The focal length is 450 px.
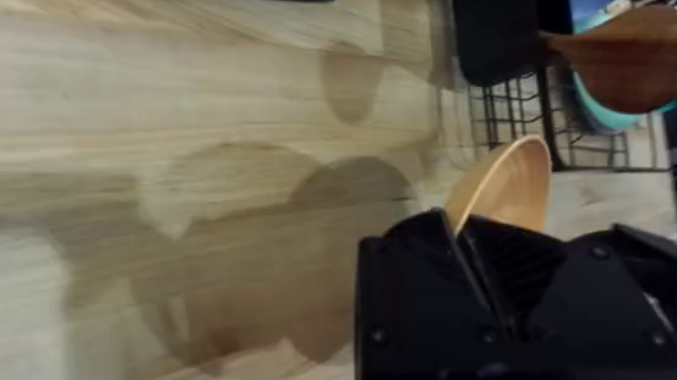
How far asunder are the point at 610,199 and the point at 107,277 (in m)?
0.705

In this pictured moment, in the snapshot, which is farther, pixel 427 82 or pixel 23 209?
pixel 427 82

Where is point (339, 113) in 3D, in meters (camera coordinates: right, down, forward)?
(0.001, -0.068, 0.393)

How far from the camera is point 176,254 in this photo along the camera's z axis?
297mm

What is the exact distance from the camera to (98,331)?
0.874 ft

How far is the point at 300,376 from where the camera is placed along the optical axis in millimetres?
339

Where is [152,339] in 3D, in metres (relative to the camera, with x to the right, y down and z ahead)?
(-0.116, 0.093, 0.283)

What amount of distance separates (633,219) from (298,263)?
0.648 meters

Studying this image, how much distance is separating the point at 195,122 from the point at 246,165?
4.7 centimetres

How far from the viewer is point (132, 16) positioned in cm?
30.1

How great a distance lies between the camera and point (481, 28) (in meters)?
0.419

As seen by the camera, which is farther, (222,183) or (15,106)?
(222,183)

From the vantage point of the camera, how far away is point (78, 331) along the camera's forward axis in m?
0.261

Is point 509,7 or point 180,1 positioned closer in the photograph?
point 180,1

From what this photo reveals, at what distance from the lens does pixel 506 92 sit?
0.548 meters

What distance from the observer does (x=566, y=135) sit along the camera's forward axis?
630 millimetres

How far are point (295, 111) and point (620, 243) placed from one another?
0.920ft
